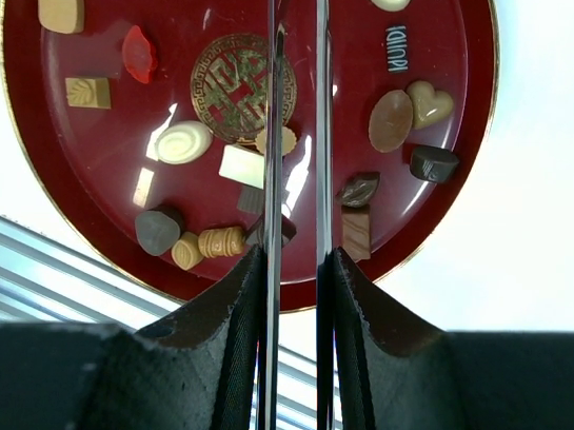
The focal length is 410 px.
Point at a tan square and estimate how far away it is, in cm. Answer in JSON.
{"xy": [61, 4], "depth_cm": 25.2}
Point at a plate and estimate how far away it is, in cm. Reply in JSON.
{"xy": [199, 7], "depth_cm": 25.4}
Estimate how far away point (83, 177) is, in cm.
29.6
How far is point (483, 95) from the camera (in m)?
0.236
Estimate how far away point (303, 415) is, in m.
0.342
